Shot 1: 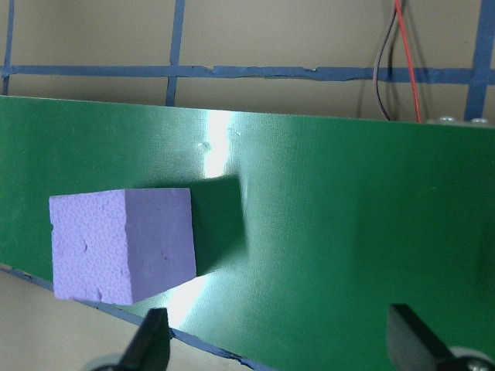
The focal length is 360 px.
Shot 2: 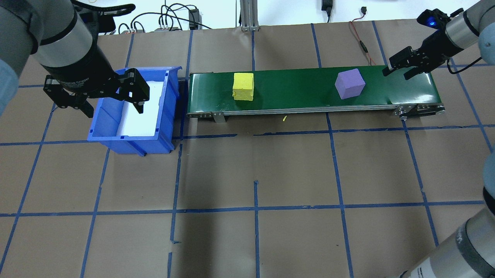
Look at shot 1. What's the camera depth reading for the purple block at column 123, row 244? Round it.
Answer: The purple block at column 123, row 244 is at a depth of 18 cm.
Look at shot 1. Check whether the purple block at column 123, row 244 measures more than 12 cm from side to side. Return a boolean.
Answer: false
